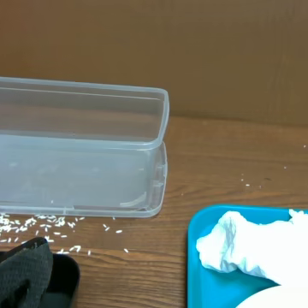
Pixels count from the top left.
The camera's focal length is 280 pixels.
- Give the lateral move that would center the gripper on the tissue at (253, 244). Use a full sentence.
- Measured sideways from the fingers, the position of the tissue at (253, 244) is 0.065 meters right.
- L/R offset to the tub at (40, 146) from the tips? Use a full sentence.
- I need to move sideways to line up with the tub at (40, 146), and the move is 0.153 meters left.
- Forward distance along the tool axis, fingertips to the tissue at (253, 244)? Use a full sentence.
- Along the gripper's pointing direction, the tissue at (253, 244) lies ahead of the fingertips by 0.132 meters.
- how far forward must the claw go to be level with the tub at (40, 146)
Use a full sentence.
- Measured along the approach axis, the fingertips are short of the tub at (40, 146) by 0.194 meters.
